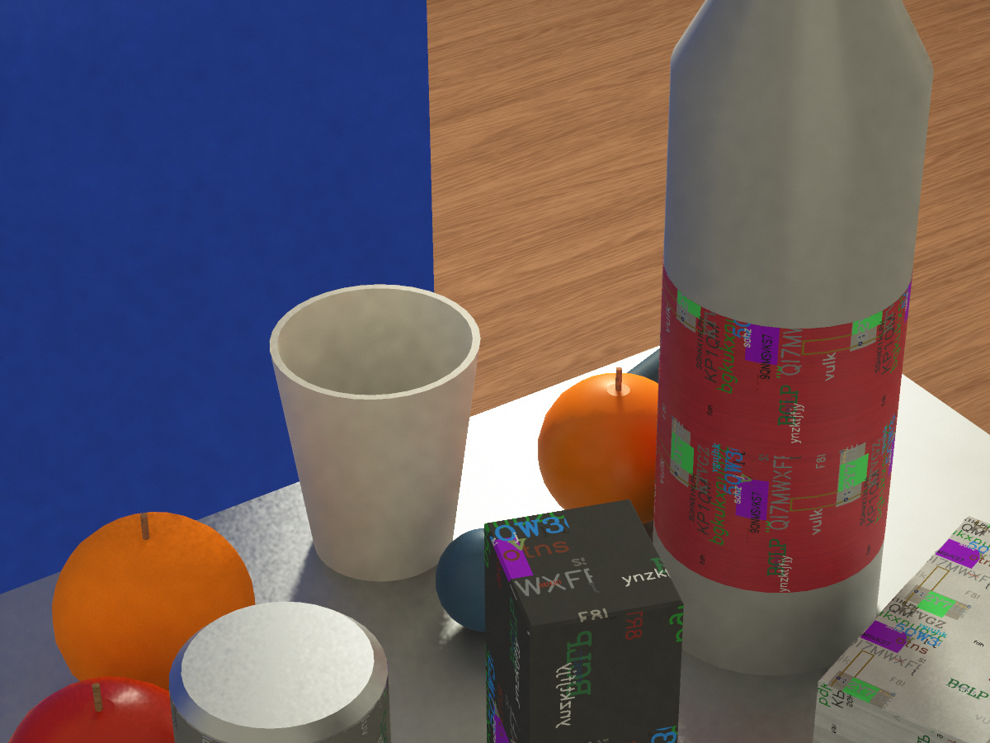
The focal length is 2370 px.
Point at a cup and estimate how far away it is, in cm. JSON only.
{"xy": [378, 443], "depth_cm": 88.9}
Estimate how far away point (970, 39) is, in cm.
335.1
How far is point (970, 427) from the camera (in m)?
1.023
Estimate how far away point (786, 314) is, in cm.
80.0
